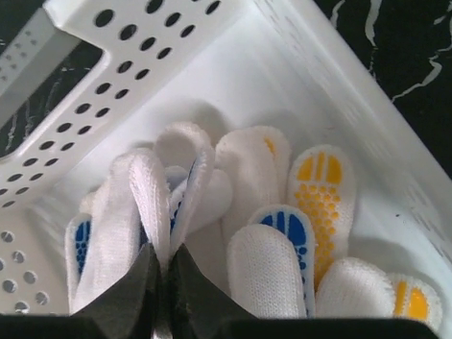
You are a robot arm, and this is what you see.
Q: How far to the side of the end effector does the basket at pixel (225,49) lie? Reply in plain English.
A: The side-to-side move that centers the gripper on the basket at pixel (225,49) is 0.03 m right.
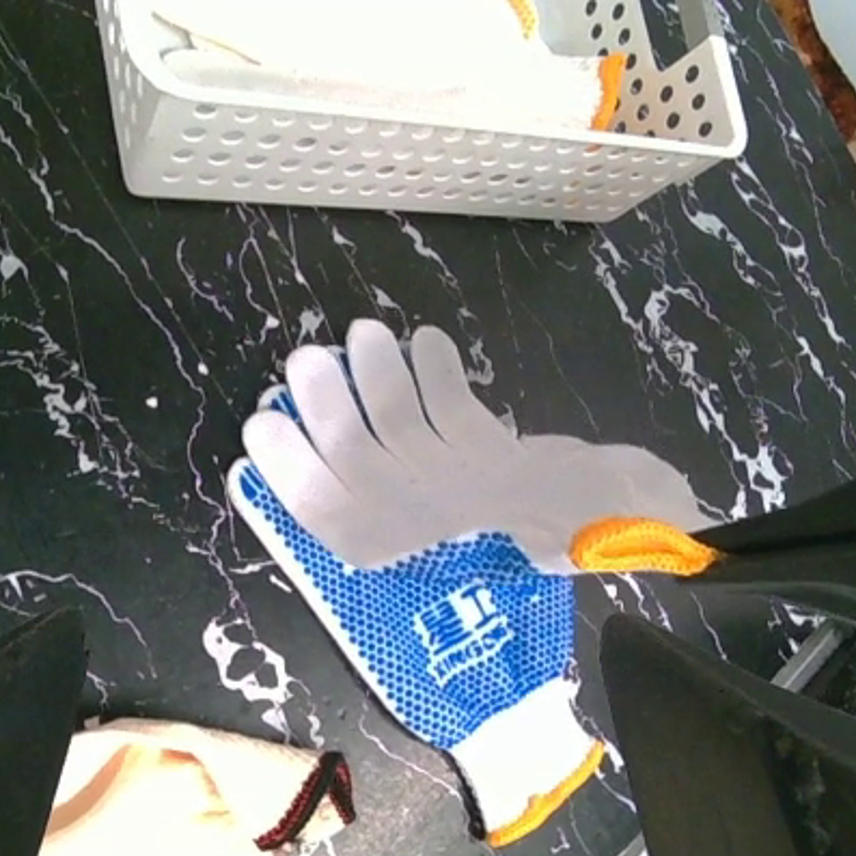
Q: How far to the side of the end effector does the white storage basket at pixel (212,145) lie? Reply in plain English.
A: The side-to-side move that centers the gripper on the white storage basket at pixel (212,145) is 0.05 m left.
